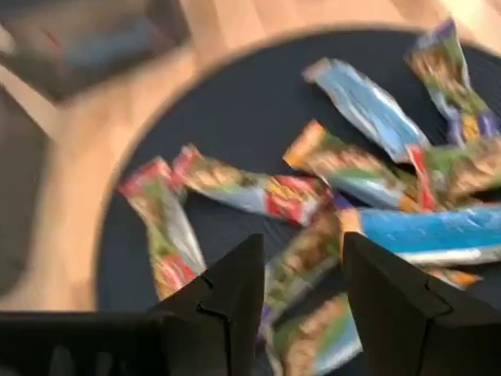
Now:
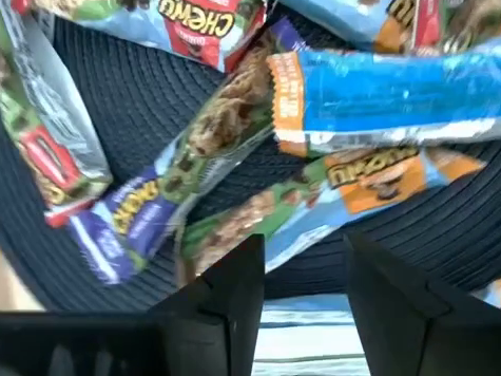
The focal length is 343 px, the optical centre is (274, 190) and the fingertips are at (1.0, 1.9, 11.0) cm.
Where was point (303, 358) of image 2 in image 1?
out of view
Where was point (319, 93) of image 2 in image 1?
[370, 230]
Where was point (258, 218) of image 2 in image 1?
[332, 316]
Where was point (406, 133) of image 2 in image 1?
[426, 255]
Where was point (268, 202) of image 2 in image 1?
[340, 304]
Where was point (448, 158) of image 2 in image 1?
[454, 273]
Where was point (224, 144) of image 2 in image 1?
[308, 266]
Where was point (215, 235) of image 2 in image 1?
[300, 329]
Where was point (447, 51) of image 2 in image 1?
[441, 211]
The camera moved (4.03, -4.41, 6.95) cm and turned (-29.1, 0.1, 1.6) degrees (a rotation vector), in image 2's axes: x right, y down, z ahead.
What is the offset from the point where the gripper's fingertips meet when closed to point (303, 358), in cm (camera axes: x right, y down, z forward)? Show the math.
In image 1: out of view, so can't triangulate
Depth by eye ≈ 14.6 cm
Right of the camera = (x - centre x) × depth / focal length = (303 - 274) × 14.6 / 343 = 1.2 cm
Down from the camera = (y - centre y) × depth / focal length = (358 - 190) × 14.6 / 343 = 7.2 cm
From the fingertips = (right, down, depth) - fingertips = (1.2, 7.2, 14.6) - (1.0, 1.9, 11.0) = (0.2, 5.3, 3.6) cm
Would closing now pinch that exact spot? no
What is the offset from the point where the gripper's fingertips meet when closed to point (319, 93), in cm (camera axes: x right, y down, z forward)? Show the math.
In image 1: (370, 230)
Lens distortion: small
With the camera's turn undone = (370, 230) rotated by (29.1, -0.1, -1.6) degrees = (375, 45)
Parallax in x = 375 - 319 = 56 px
Pixels from centre = 375 - 274 = 101 px
Depth = (focal length × move right - pixels from centre × move ahead) / parallax = (343 × 4.03 - 101 × 6.95) / 56 = (1382.29 - 701.95) / 56 = 680.34 / 56 = 12.1 cm
Right of the camera = (x - centre x) × depth / focal length = (319 - 274) × 12.1 / 343 = 1.6 cm
Down from the camera = (y - centre y) × depth / focal length = (93 - 190) × 12.1 / 343 = -3.4 cm
From the fingertips = (right, down, depth) - fingertips = (1.6, -3.4, 12.1) - (1.0, 1.9, 11.0) = (0.6, -5.3, 1.1) cm
Would closing now pinch that exact spot? no
